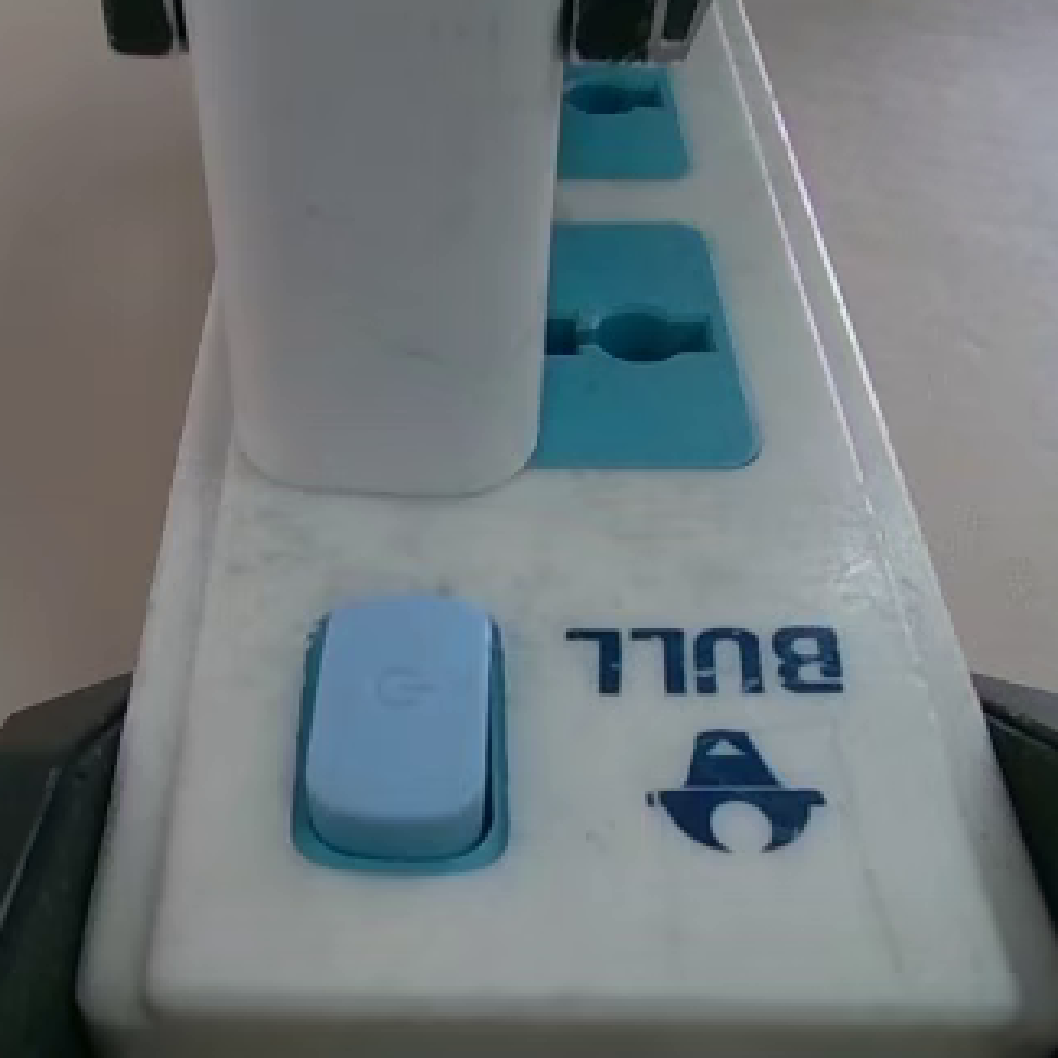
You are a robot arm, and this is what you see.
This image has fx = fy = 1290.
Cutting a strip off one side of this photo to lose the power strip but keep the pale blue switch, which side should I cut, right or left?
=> right
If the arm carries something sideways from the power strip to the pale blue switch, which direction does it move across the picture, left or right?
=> left
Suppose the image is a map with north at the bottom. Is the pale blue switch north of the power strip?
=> no
